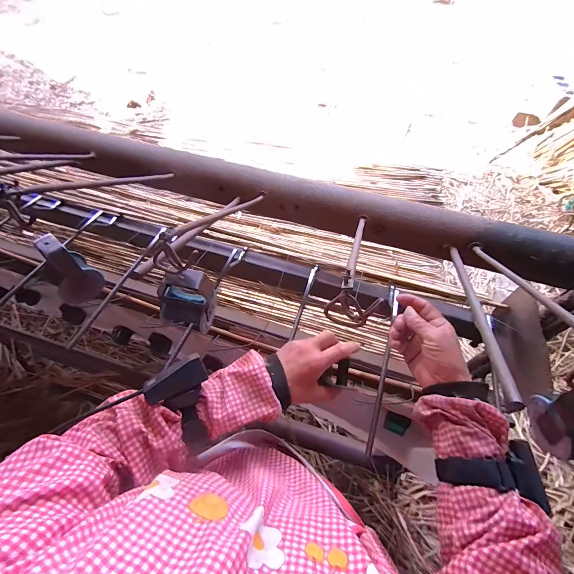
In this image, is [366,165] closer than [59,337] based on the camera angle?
No

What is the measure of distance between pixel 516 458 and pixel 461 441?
2.53 inches

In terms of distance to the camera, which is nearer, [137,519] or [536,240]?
[137,519]

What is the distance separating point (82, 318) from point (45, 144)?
1.980ft

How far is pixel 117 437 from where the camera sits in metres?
0.33

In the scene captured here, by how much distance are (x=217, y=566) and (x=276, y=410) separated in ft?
0.58

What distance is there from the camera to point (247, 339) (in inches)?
27.15

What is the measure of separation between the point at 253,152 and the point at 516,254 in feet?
6.48

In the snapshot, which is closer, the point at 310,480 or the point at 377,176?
the point at 310,480

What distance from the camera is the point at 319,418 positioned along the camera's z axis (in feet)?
4.30

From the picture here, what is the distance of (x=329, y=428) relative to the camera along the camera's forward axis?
127.8 centimetres

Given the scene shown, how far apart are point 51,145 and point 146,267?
584mm

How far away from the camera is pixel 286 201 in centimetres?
49.5

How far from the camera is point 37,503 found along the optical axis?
0.24 meters

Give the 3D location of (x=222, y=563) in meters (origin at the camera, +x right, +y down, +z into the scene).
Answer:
(-0.044, 0.187, 0.204)

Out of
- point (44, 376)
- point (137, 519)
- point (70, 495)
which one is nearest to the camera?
point (137, 519)

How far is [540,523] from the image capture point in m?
0.29

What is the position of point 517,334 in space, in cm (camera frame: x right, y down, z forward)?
(40.4, 8.3, 53.0)

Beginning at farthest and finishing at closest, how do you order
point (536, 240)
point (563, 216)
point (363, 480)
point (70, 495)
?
point (563, 216) > point (363, 480) > point (536, 240) > point (70, 495)

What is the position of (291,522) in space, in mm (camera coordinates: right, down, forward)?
(4, 217, 279)

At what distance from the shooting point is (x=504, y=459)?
327 millimetres

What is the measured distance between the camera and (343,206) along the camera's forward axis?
47.5 cm

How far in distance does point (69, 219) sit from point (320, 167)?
1707mm
